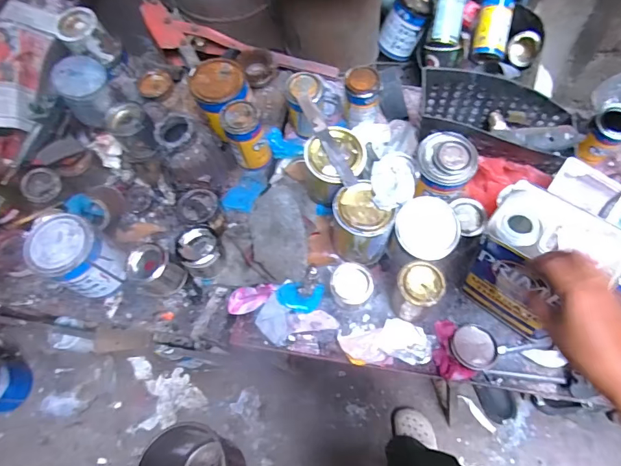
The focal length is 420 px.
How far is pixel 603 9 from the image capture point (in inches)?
41.13

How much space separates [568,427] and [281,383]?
0.87 meters

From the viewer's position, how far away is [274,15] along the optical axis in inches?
36.28

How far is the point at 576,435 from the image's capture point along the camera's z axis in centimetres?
117.8

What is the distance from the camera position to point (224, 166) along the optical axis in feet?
2.55

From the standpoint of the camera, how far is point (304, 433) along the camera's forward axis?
1.28 m

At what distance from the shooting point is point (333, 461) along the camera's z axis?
1237mm

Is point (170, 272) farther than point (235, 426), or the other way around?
point (235, 426)

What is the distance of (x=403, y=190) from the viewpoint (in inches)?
26.79

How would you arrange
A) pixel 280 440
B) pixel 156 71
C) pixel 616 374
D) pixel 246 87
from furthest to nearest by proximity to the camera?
pixel 280 440
pixel 156 71
pixel 246 87
pixel 616 374

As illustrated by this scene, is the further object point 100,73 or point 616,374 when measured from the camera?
point 100,73

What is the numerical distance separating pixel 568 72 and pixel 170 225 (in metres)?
1.22

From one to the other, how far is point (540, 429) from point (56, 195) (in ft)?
4.51

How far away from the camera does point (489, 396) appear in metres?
1.23

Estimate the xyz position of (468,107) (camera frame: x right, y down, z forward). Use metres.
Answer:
(0.314, -0.247, 0.808)

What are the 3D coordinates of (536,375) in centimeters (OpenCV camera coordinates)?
(38.1, 24.0, 68.0)

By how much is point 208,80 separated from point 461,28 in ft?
1.92

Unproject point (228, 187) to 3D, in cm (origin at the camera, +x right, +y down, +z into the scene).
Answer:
(-15.4, -8.7, 81.0)

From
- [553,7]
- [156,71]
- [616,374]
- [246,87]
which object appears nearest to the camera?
[616,374]

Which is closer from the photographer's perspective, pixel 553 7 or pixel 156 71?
pixel 156 71

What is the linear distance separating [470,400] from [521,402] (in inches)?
6.26

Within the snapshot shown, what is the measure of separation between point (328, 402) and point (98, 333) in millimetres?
705

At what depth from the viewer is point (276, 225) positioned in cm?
76.5
